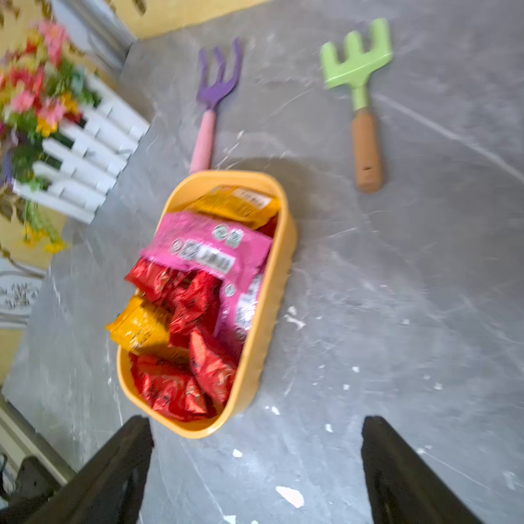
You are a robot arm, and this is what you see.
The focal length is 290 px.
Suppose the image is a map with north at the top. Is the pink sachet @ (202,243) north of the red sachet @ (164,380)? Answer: yes
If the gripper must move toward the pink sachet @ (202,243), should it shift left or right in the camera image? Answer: left
